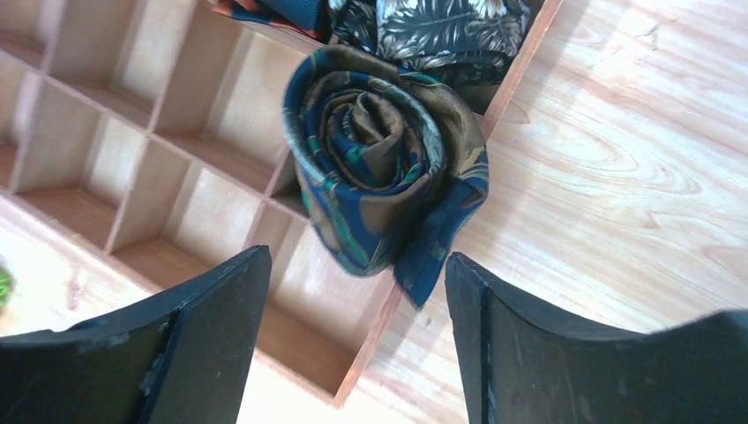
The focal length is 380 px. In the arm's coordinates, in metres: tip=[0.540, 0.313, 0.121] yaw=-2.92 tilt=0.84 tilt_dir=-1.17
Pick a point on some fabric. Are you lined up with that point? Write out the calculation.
Fabric: pixel (383, 132)
Spot straight below the gripper: (360, 251)
Error right in the image ≈ 0.008 m
Error up in the image ≈ 0.050 m
Image right, in the arm's axes = (cos(yaw), sin(yaw)) = (cos(-2.92), sin(-2.92)) = (-0.976, -0.220)
Image up, in the arm's axes = (-sin(yaw), cos(yaw)) = (0.220, -0.976)
Move = error right × image right + error up × image up = 0.008 × (-0.976, -0.220) + 0.050 × (0.220, -0.976) = (0.003, -0.051) m
Goal = tip + move = (0.540, 0.313) + (0.003, -0.051) = (0.543, 0.262) m
Distance to move = √(0.003² + (-0.051)²) = 0.051 m
Lined up (within 0.02 m)? 0.051 ≥ 0.02, so no
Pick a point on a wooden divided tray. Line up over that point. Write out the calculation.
Wooden divided tray: pixel (146, 161)
Spot straight below the gripper: (360, 251)
Error right in the image ≈ -0.140 m
Error up in the image ≈ 0.044 m
Image right, in the arm's axes = (cos(yaw), sin(yaw)) = (cos(-2.92), sin(-2.92)) = (-0.976, -0.220)
Image up, in the arm's axes = (-sin(yaw), cos(yaw)) = (0.220, -0.976)
Move = error right × image right + error up × image up = -0.140 × (-0.976, -0.220) + 0.044 × (0.220, -0.976) = (0.146, -0.012) m
Goal = tip + move = (0.540, 0.313) + (0.146, -0.012) = (0.686, 0.301) m
Distance to move = √(0.146² + (-0.012)²) = 0.146 m
Lined up already (within 0.02 m)? 0.146 ≥ 0.02, so no
